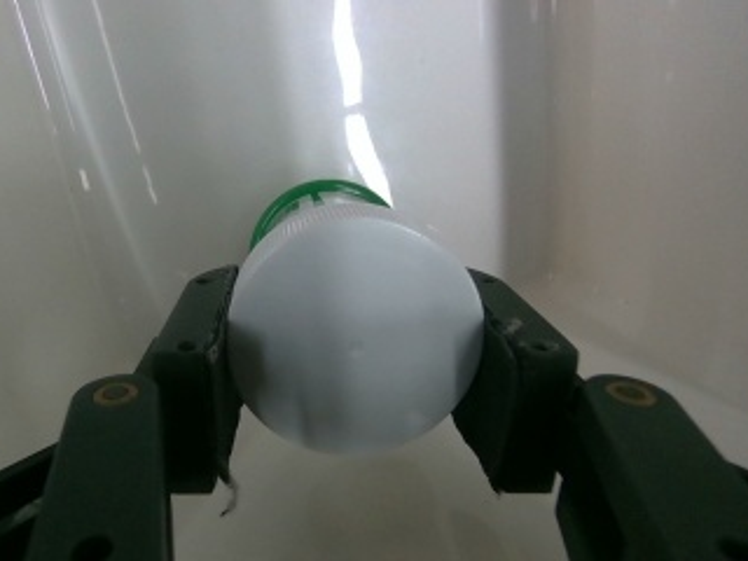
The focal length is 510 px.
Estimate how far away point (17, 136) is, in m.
0.142
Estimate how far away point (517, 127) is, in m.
0.158
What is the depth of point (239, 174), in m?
0.153
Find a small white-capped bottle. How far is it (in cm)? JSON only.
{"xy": [356, 340], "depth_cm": 8.2}
